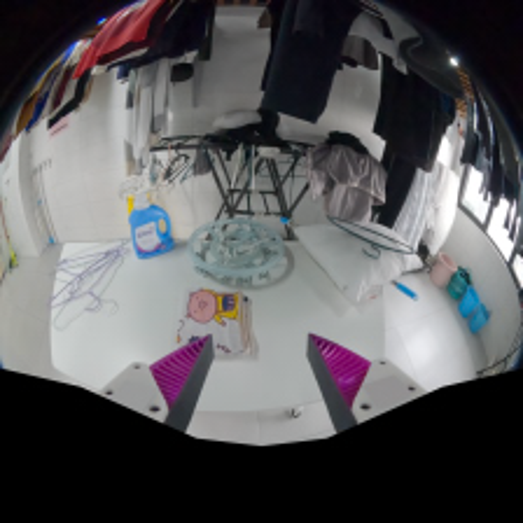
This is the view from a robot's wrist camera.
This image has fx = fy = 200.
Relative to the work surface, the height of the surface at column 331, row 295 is 0.0 cm.
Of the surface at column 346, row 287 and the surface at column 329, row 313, the surface at column 346, row 287 is higher.
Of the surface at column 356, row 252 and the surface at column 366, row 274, the surface at column 356, row 252 is higher.
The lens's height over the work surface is 44.1 cm.
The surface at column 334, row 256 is 9.8 cm above the work surface.
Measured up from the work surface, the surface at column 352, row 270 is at 10.2 cm.
